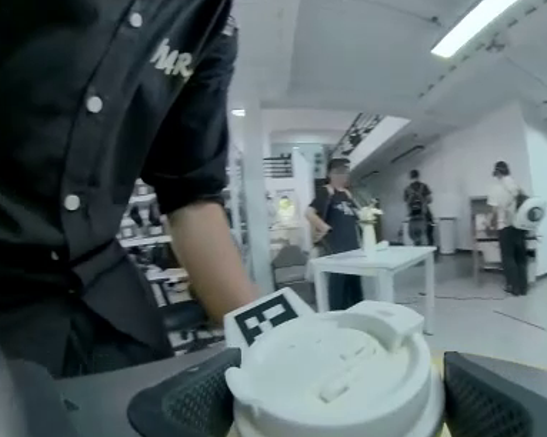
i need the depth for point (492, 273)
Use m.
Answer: About 2.194 m
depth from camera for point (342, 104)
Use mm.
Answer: About 2881 mm
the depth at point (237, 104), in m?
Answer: About 2.879 m
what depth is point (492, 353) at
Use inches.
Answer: About 33.8 in
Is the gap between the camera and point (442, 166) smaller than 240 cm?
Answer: No
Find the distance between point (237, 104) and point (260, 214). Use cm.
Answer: About 150.5 cm
